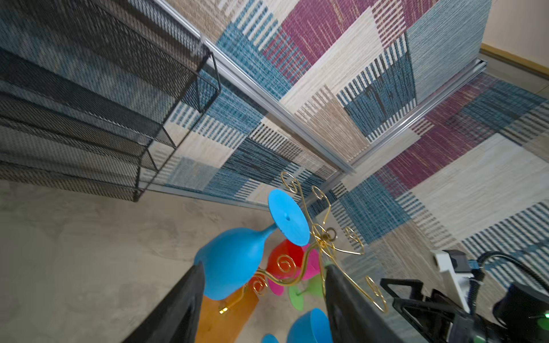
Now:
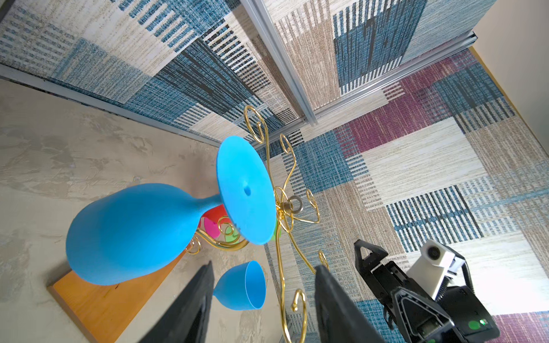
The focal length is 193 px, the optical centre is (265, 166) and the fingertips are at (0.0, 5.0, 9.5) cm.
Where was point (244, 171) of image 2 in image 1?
[283, 207]
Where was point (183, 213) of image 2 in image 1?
[254, 240]
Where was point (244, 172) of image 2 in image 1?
[283, 207]
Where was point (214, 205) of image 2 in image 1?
[271, 231]
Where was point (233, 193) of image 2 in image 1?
[278, 216]
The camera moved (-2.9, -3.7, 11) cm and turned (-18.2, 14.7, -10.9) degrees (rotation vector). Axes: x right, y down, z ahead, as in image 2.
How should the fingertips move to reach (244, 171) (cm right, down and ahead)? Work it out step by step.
Same point in image 1: (283, 207)
Lens distortion: small, but non-square pixels can throw off triangulation
Depth by eye ≈ 13.2 cm
Right of the camera = (x − centre x) × depth ÷ focal length = (244 − 265) × 13.2 ÷ 193 = -1.4 cm
Down from the camera = (y − centre y) × depth ÷ focal length = (171 − 166) × 13.2 ÷ 193 = 0.3 cm
Offset = (right, down, depth) − fingertips = (-1.4, 0.3, 13.2) − (0.0, 5.0, 9.5) = (-1.4, -4.7, 3.7) cm
Is that point where the fingertips would close? no
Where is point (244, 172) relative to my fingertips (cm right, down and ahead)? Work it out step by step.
Same point in image 1: (283, 207)
Lens distortion: small, but non-square pixels can throw off triangulation
Depth by eye ≈ 13.2 cm
Right of the camera = (x − centre x) × depth ÷ focal length = (244 − 265) × 13.2 ÷ 193 = -1.4 cm
Down from the camera = (y − centre y) × depth ÷ focal length = (172 − 166) × 13.2 ÷ 193 = 0.4 cm
Offset = (right, down, depth) − fingertips = (-1.4, 0.4, 13.2) − (0.0, 5.0, 9.5) = (-1.4, -4.6, 3.7) cm
Is that point where the fingertips would close? no
